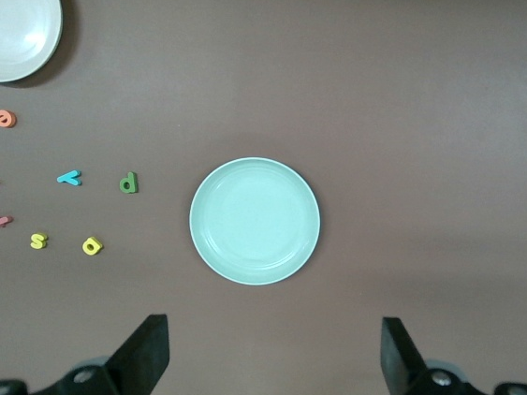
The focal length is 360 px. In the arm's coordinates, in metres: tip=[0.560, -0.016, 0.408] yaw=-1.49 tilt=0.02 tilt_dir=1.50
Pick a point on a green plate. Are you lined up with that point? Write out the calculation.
Green plate: at (255, 221)
Going straight down, the gripper lands at: (296, 202)
Offset right in the image ≈ -0.066 m
Offset up in the image ≈ -0.030 m
Image right, in the arm's axes = (cos(yaw), sin(yaw)) = (cos(-1.49), sin(-1.49)) = (0.081, -0.997)
Image up, in the arm's axes = (-sin(yaw), cos(yaw)) = (0.997, 0.081)
Move = offset right × image right + offset up × image up = -0.066 × (0.081, -0.997) + (-0.030) × (0.997, 0.081) = (-0.035, 0.063) m
New position = tip + move = (0.560, -0.016) + (-0.035, 0.063) = (0.525, 0.047) m
Length of the move = √((-0.035)² + 0.063²) = 0.072 m
Lined up (within 0.02 m)? 0.072 ≥ 0.02, so no
